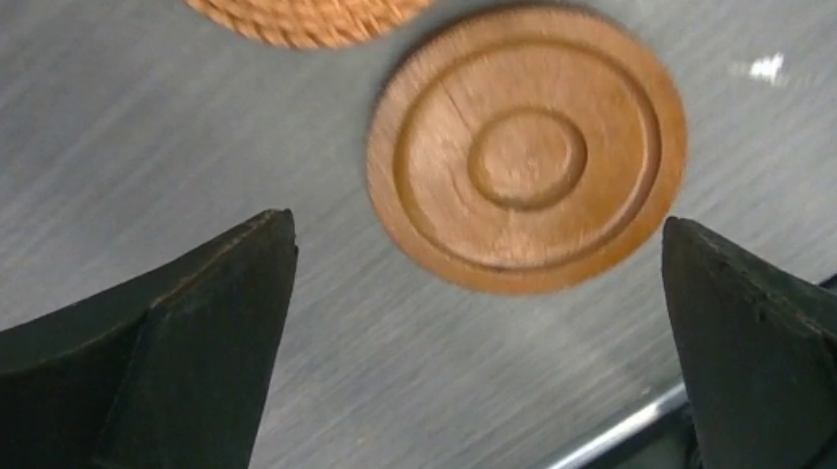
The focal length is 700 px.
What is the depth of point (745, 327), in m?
0.100
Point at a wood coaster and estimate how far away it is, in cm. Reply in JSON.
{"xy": [530, 135], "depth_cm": 23.7}
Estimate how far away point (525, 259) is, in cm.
25.6
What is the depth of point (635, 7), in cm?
22.7
